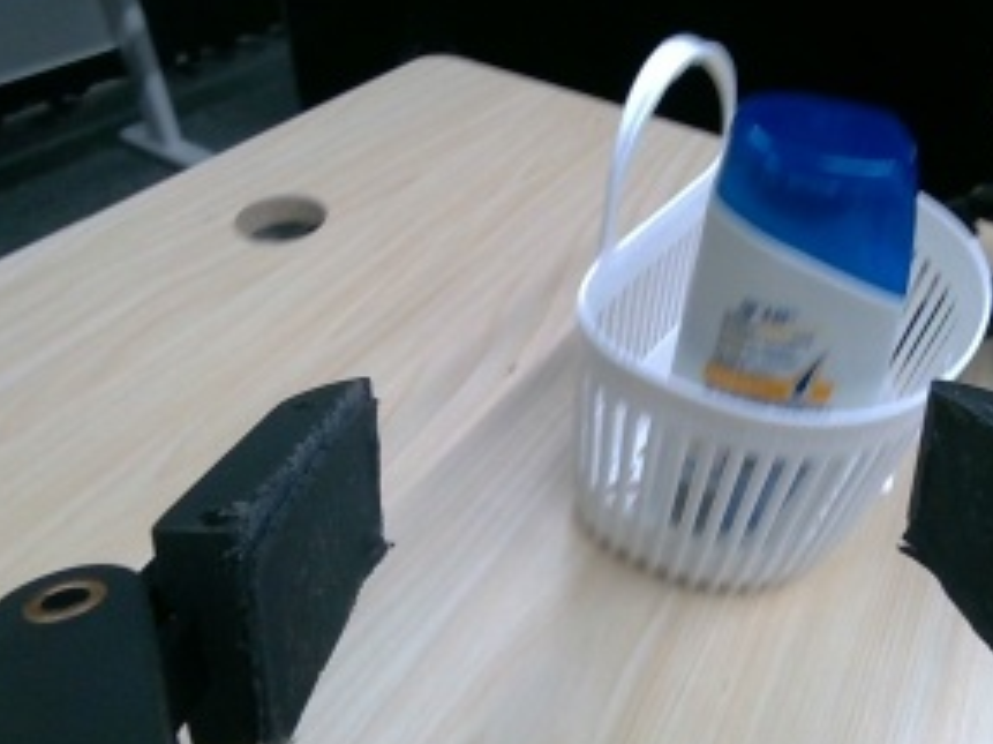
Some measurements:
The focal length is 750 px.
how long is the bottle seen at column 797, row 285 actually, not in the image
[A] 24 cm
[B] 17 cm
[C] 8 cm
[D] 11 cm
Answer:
[C]
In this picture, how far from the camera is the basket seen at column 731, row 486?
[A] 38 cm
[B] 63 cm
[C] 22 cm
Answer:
[C]
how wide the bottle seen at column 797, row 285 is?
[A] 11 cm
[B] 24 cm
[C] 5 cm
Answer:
[C]
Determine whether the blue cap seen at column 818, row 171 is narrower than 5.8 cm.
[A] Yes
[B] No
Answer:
[A]
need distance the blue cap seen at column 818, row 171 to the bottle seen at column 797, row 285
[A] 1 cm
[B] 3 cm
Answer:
[B]
